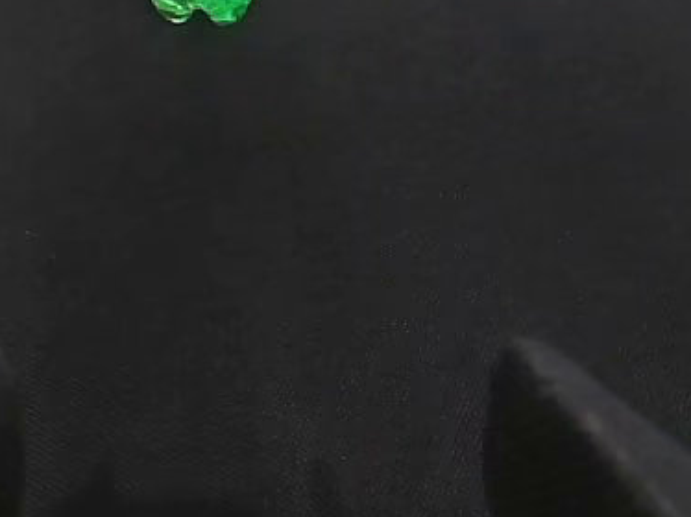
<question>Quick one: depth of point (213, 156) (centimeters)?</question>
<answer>35.2 centimetres</answer>
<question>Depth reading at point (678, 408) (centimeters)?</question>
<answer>30.1 centimetres</answer>
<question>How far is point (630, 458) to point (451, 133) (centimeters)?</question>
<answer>28.2 centimetres</answer>
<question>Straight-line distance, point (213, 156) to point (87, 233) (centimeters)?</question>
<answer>5.9 centimetres</answer>
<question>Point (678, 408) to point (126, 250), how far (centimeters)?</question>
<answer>19.2 centimetres</answer>
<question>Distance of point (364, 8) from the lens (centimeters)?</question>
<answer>40.5 centimetres</answer>
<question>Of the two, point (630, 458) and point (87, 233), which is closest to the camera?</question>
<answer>point (630, 458)</answer>
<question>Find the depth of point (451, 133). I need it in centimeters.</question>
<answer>36.4 centimetres</answer>
